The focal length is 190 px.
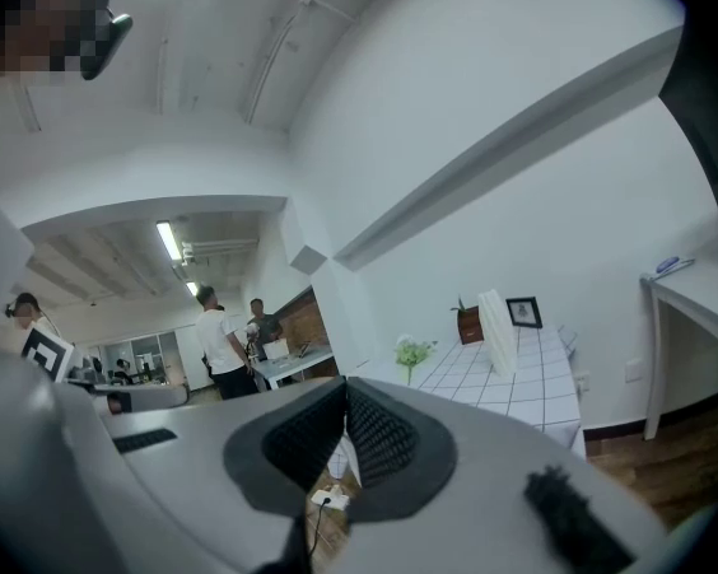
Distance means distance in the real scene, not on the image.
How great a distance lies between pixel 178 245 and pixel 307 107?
2930 mm

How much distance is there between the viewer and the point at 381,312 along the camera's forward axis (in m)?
1.36

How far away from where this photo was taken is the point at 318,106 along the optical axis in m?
1.23

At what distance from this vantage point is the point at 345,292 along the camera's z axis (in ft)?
4.68

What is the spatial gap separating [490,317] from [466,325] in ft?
1.15

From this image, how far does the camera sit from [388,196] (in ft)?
3.10

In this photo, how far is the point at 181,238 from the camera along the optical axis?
256.0 centimetres

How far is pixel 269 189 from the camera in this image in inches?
55.92

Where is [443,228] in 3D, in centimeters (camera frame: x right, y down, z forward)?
(43.4, -29.6, 91.7)

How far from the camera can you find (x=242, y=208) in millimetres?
1412

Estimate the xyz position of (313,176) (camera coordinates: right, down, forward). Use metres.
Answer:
(-0.372, -0.926, 1.438)

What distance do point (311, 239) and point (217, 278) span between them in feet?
15.51

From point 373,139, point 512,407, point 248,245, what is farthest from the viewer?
point 248,245

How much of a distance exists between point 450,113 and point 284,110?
180.4cm

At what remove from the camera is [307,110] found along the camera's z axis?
4.492 ft

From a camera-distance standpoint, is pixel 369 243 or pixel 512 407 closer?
pixel 512 407

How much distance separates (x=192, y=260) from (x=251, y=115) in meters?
2.82

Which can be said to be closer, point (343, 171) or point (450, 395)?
point (450, 395)

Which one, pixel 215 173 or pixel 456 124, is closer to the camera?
pixel 456 124

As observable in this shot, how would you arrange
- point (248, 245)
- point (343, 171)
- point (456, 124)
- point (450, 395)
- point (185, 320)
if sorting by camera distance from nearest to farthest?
point (450, 395)
point (456, 124)
point (343, 171)
point (248, 245)
point (185, 320)

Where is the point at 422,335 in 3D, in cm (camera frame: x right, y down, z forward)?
(38.6, 29.7, 113.6)

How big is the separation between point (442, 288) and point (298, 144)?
182.7 cm

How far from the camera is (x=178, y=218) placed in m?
2.10
